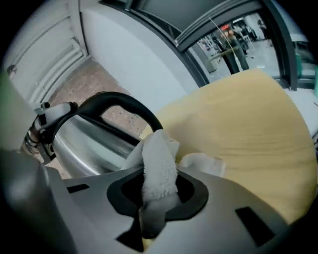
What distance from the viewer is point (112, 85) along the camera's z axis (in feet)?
4.125

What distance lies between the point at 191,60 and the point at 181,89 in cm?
41.7

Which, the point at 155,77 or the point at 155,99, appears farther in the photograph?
the point at 155,99

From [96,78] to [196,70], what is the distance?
5.836 ft

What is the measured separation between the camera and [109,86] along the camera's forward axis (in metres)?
1.234

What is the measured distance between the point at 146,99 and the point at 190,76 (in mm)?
716

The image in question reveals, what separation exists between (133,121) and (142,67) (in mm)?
1024

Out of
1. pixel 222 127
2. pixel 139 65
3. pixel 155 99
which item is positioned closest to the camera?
pixel 222 127

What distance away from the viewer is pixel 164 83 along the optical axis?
2.254ft

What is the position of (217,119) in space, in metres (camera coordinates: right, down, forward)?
(0.157, -0.022, 0.173)

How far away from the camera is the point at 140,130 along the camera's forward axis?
1.564 metres

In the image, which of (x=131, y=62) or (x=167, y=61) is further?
(x=131, y=62)

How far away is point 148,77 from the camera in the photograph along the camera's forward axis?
2.482 ft

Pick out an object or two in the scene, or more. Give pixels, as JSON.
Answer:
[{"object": "white terry cloth", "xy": [159, 163]}]

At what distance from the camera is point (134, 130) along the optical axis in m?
1.514

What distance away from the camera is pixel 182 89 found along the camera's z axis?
0.609 meters

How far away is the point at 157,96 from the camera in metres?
0.922

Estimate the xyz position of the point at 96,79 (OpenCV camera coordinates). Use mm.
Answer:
(-1257, -965, 1099)
